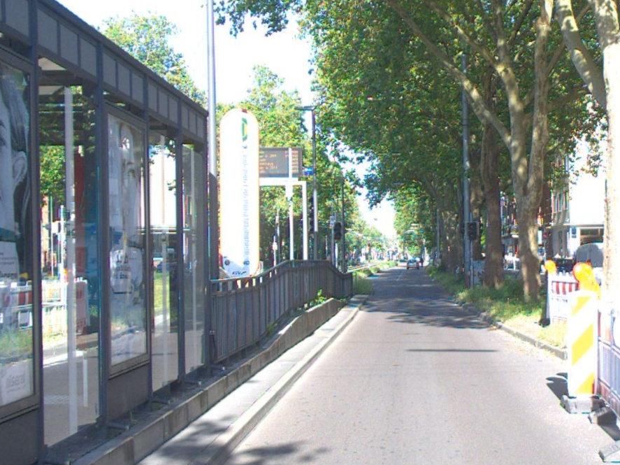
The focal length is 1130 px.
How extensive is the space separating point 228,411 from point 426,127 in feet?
195

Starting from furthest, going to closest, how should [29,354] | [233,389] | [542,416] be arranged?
[233,389], [542,416], [29,354]

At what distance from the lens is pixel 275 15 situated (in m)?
35.5

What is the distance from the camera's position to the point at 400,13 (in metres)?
33.0

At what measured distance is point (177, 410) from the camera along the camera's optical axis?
30.7 feet

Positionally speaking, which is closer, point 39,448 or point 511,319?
point 39,448

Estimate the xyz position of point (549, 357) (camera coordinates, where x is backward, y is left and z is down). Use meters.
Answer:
(-17.59, -3.79, 1.89)

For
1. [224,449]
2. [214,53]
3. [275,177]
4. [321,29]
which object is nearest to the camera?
[224,449]

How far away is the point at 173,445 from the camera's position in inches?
351

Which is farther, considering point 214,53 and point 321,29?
point 321,29

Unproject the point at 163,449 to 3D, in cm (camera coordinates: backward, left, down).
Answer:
(-856, 109, 155)

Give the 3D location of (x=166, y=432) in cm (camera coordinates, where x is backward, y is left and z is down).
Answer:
(-896, 112, 149)

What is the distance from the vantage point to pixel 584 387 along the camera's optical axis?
11.8 metres

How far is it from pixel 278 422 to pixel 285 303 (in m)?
8.36

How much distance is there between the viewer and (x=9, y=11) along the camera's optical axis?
615cm

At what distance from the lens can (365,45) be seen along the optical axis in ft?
153

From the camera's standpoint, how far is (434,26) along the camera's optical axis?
37549mm

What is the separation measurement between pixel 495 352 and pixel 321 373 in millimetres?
4431

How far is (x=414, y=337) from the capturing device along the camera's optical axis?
75.2 feet

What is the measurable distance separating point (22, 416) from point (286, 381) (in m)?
7.59

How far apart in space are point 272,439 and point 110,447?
7.65 feet

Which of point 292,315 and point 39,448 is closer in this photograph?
point 39,448

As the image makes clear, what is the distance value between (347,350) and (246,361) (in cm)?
594
